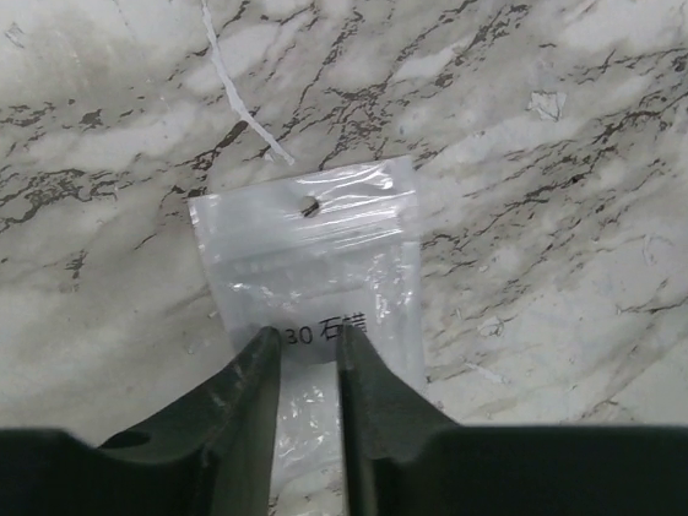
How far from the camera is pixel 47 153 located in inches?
4.74

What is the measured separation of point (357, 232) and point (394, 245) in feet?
0.039

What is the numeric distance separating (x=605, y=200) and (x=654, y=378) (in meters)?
0.080

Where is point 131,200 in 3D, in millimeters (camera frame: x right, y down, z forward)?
(-52, -14, 129)

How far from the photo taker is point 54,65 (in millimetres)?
115

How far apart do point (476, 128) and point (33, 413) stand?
14.3 cm

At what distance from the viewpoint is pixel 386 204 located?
0.145 meters

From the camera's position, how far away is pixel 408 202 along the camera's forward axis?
147mm

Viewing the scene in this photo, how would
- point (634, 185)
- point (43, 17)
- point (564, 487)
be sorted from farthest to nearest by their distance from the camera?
1. point (634, 185)
2. point (43, 17)
3. point (564, 487)

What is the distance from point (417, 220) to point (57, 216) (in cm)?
9.2

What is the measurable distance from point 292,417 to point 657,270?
131 mm

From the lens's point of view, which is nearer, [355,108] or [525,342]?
[355,108]

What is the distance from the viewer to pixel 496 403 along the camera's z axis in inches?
7.18

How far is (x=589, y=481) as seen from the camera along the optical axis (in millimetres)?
32

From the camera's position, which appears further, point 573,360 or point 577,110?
point 573,360

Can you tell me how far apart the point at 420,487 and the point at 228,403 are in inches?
2.36

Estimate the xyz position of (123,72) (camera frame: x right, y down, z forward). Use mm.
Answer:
(-49, -41, 119)

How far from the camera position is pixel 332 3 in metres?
0.124

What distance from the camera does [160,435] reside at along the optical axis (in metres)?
0.073

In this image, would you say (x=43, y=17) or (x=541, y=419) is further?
(x=541, y=419)

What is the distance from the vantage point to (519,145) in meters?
0.150

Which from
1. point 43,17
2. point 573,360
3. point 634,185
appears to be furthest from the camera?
point 573,360

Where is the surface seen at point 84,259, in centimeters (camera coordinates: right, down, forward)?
(-6.5, 0.0, 13.1)
